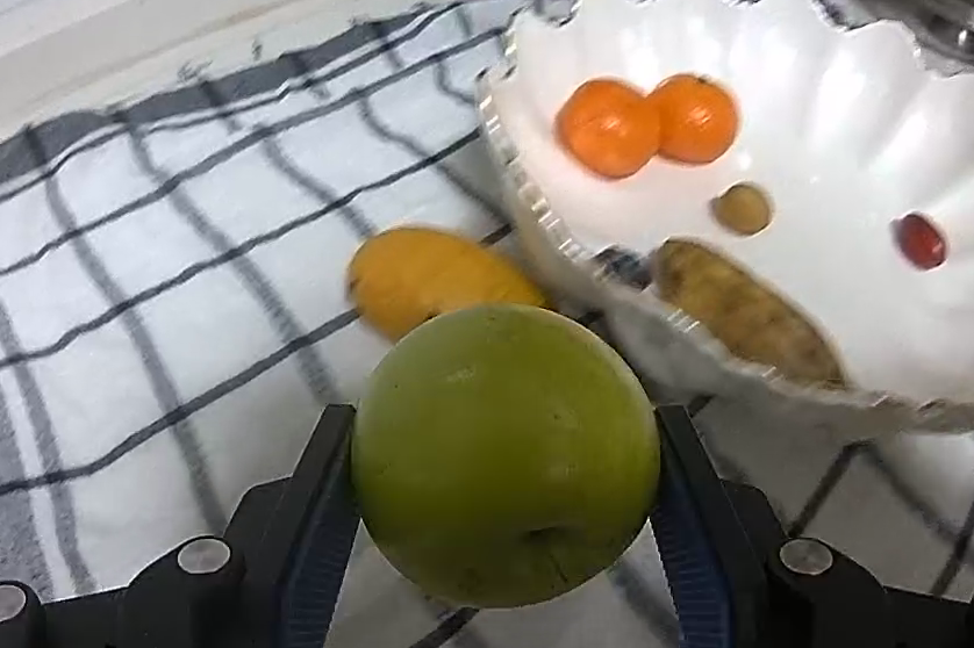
The breadth of the green apple at (505, 455) is about 4.5 cm.
The distance from the mango at (436, 279) to the green apple at (505, 455) is 15.9 cm.
From where the picture was taken, the green apple at (505, 455) is about 9.1 cm away.
